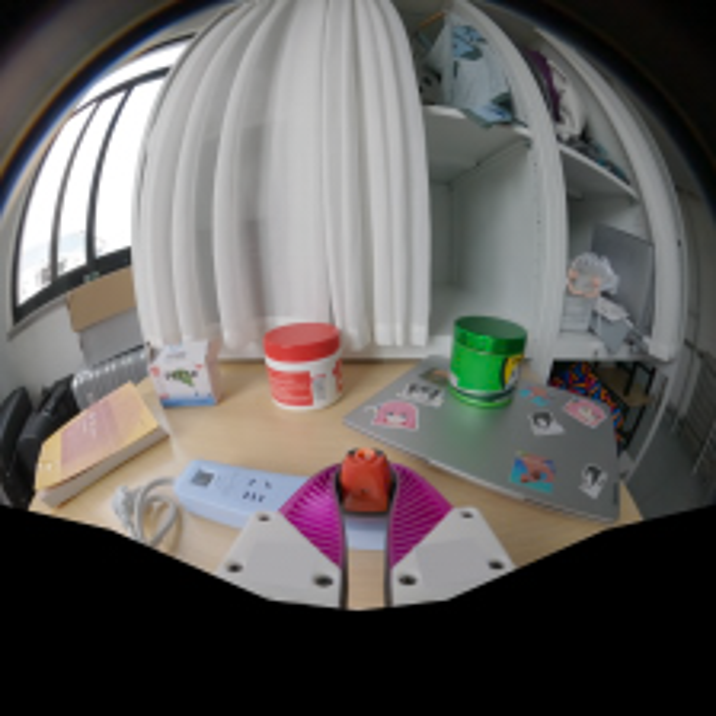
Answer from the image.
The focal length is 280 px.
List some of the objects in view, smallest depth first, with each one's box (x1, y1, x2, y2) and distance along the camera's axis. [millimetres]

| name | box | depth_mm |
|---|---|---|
| white power strip | [173, 460, 307, 527] | 174 |
| silver laptop | [345, 358, 620, 521] | 219 |
| green jar | [451, 316, 527, 406] | 274 |
| white jar with red lid | [265, 323, 342, 412] | 303 |
| cardboard box | [150, 342, 221, 406] | 319 |

